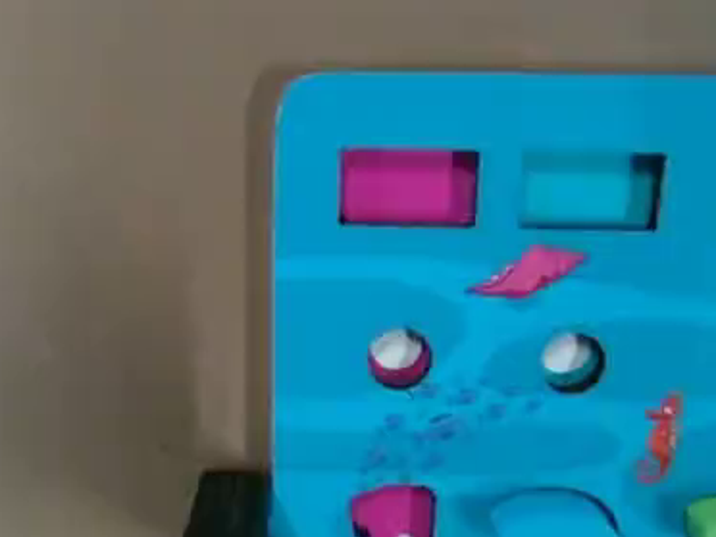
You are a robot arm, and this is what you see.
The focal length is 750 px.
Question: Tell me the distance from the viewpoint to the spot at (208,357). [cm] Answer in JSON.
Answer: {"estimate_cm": 14.6}

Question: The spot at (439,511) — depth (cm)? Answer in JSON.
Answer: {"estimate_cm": 15.0}

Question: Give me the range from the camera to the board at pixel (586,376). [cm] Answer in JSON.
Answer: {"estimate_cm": 14.7}

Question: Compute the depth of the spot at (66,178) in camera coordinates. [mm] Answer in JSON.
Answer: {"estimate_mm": 137}

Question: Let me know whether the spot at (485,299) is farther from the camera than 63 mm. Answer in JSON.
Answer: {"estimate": true}

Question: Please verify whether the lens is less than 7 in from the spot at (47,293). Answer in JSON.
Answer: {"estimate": true}

